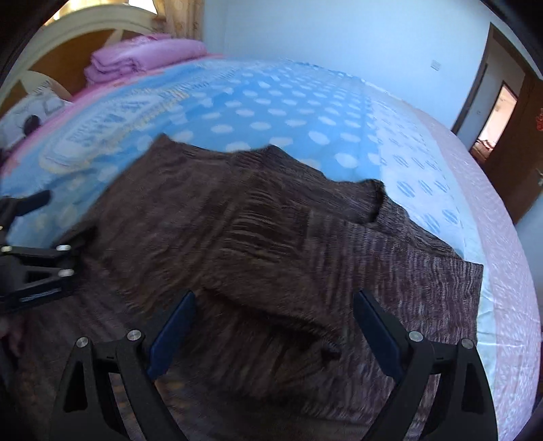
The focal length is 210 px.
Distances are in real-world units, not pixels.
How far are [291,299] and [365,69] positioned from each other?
2051 millimetres

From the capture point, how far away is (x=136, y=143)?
21.9 centimetres

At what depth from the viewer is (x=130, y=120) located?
25.9cm

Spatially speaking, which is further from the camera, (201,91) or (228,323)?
(201,91)

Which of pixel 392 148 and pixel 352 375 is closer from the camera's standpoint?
pixel 352 375

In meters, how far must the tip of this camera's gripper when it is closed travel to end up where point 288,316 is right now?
0.022

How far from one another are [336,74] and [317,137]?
0.871 metres

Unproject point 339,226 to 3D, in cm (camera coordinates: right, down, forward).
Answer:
(5.2, -0.6, 16.0)

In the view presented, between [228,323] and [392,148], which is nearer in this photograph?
[228,323]

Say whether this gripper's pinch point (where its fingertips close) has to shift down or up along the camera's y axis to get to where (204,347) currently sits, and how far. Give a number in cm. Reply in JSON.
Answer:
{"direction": "down", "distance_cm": 2.8}

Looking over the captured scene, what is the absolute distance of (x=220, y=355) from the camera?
0.099 metres

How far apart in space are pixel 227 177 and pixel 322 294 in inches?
5.01

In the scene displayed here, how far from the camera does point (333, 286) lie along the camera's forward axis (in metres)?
0.133

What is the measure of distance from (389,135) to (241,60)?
76.1 cm

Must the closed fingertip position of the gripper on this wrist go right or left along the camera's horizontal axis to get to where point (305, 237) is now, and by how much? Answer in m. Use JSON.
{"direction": "right", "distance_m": 0.022}

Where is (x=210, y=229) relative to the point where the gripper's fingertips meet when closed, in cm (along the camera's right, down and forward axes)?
(-4.9, -3.9, 2.2)

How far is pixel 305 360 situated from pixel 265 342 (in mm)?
26

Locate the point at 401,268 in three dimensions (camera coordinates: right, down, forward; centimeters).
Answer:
(10.3, 2.8, 14.3)

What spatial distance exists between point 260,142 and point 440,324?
0.275m

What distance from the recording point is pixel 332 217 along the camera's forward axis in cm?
16.6

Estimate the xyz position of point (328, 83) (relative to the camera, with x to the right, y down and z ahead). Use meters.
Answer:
(0.183, -0.504, 0.549)

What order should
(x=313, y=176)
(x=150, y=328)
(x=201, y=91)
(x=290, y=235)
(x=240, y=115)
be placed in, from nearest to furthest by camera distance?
1. (x=150, y=328)
2. (x=290, y=235)
3. (x=313, y=176)
4. (x=240, y=115)
5. (x=201, y=91)

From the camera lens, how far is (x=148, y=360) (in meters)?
0.055

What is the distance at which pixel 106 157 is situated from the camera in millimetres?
197

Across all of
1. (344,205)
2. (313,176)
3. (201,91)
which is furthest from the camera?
(201,91)

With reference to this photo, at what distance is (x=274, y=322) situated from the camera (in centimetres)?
11.3

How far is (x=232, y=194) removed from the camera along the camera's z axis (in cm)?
16.9
